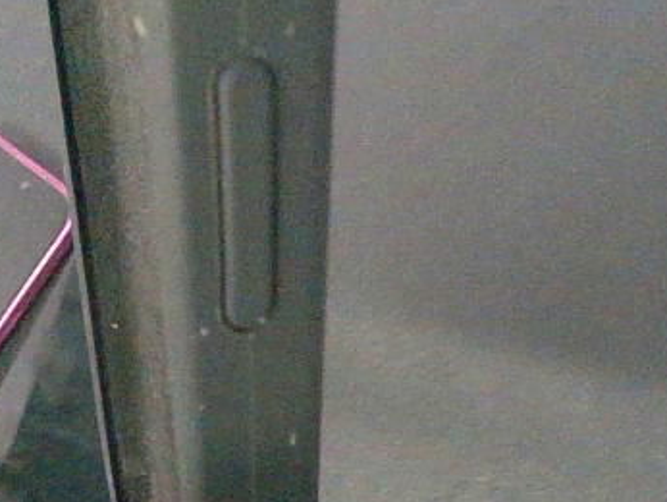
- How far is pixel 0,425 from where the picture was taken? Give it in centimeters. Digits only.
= 25.8
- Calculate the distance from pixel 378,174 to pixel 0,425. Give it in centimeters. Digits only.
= 16.1
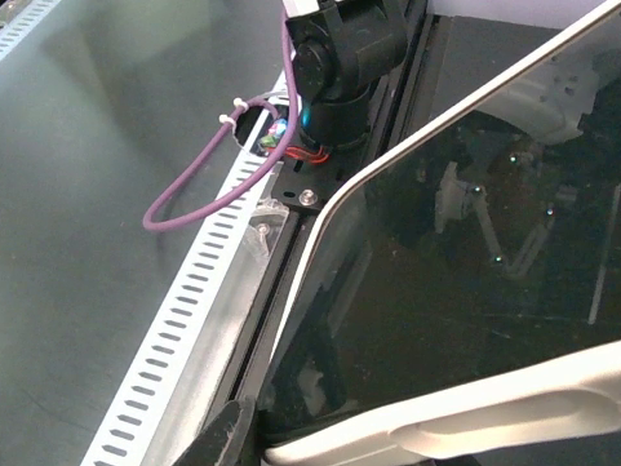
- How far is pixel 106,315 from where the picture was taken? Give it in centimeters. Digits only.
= 40.3
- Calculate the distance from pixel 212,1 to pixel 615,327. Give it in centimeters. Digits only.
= 70.7
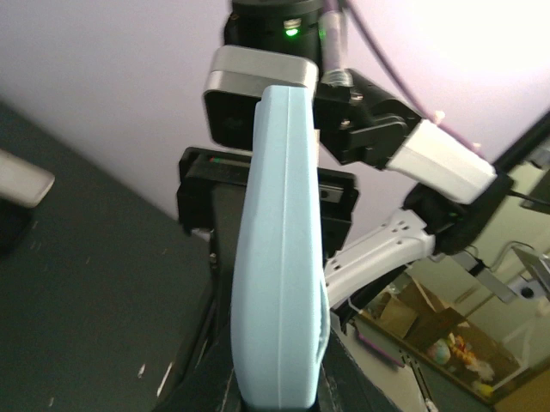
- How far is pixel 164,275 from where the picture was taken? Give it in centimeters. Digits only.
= 54.1
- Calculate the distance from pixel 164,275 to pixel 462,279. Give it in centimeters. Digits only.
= 281.6
